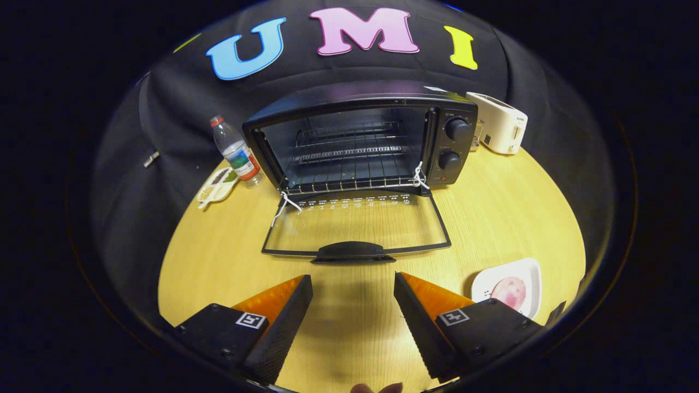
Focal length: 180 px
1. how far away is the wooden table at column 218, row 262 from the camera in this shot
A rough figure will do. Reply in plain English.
Roughly 24 cm from the viewpoint.
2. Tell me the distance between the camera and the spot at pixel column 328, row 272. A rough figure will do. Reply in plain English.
I'd say 23 cm.
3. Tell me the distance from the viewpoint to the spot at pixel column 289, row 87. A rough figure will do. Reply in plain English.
49 cm or so.
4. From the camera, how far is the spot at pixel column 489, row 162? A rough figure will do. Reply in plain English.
That's 39 cm.
